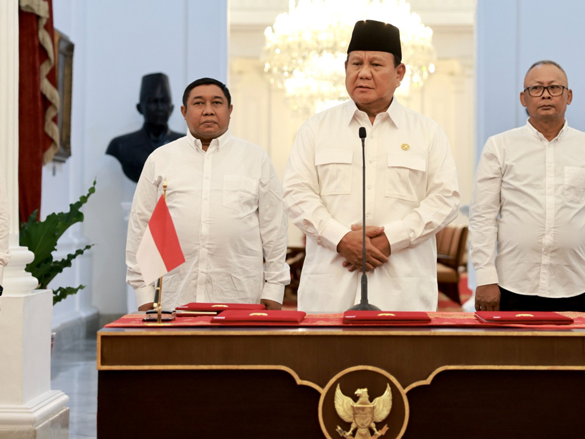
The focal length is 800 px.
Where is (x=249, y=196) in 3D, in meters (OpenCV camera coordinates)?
(-0.17, -0.09, 3.16)

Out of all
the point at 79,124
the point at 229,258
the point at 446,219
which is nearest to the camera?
the point at 446,219

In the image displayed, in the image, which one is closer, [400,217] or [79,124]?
[400,217]

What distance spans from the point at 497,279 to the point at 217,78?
421 centimetres

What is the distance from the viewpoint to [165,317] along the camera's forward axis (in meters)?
2.04

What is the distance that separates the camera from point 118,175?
22.3 ft

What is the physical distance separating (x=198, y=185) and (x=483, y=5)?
4526 mm

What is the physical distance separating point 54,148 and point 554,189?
12.1 ft

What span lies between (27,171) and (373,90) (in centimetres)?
294

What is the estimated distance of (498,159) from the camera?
10.5ft

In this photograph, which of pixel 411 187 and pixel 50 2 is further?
pixel 50 2

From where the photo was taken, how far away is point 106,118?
6817 millimetres

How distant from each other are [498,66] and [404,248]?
465cm

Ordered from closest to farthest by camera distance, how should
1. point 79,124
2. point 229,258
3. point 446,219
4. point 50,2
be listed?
point 446,219
point 229,258
point 50,2
point 79,124

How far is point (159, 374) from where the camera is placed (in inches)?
72.7

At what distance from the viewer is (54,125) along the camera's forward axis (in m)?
5.53

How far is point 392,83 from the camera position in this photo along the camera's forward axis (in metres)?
2.66

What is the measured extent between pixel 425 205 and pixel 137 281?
1.15 meters

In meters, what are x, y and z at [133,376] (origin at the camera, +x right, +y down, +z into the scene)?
(-0.37, 0.36, 1.84)

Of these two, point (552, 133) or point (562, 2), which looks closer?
point (552, 133)

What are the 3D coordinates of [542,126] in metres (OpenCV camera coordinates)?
(0.98, -0.36, 3.17)

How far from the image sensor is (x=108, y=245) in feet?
22.4

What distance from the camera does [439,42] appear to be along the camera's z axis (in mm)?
12333
